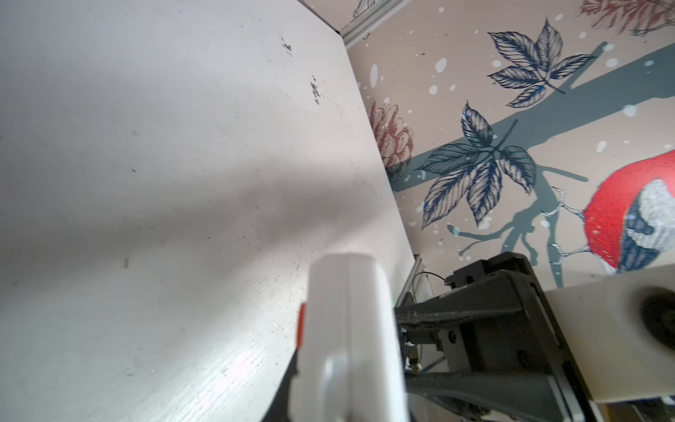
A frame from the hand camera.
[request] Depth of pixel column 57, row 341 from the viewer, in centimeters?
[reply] 14.8 centimeters
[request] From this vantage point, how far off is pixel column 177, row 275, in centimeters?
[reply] 21.0 centimeters
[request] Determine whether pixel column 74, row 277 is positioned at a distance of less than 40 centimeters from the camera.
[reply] Yep
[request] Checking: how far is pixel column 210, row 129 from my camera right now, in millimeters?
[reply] 275 millimeters
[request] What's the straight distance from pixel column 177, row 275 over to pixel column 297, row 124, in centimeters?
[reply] 29.5 centimeters
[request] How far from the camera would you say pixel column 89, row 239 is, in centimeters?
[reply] 17.0 centimeters
